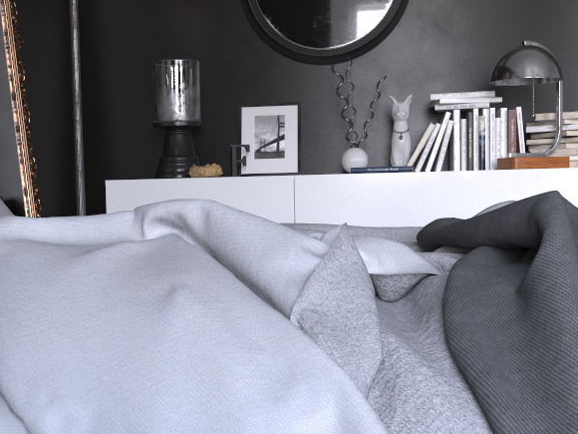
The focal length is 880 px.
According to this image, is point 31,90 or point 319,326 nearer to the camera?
point 319,326

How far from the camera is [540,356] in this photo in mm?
1001

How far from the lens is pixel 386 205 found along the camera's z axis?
418 centimetres

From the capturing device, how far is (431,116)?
480 cm

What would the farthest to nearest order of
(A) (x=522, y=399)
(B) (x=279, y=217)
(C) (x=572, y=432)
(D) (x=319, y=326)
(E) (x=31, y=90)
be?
(E) (x=31, y=90) > (B) (x=279, y=217) > (D) (x=319, y=326) > (A) (x=522, y=399) > (C) (x=572, y=432)

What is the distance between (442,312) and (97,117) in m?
4.02

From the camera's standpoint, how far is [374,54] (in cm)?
481

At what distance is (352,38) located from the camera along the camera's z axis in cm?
479

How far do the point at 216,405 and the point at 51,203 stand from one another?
419cm

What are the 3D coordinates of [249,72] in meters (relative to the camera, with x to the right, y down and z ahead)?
(-0.22, -0.79, 4.87)

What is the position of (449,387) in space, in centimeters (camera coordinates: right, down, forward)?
(18, 20, 102)

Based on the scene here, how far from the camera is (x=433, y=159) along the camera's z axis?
14.6 feet

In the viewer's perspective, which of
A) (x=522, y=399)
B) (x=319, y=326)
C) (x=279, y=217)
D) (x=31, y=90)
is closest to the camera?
(x=522, y=399)

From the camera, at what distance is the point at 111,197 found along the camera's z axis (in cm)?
429

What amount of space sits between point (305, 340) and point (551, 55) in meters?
3.41

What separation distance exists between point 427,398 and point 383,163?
3870mm

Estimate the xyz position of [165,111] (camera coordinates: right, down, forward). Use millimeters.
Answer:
(-645, -553, 4613)

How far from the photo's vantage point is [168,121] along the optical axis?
461 cm

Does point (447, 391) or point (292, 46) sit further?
point (292, 46)

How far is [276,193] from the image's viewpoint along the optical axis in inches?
166

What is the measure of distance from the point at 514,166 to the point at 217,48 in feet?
5.72

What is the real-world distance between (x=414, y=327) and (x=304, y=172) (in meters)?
3.66

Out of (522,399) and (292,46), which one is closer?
(522,399)
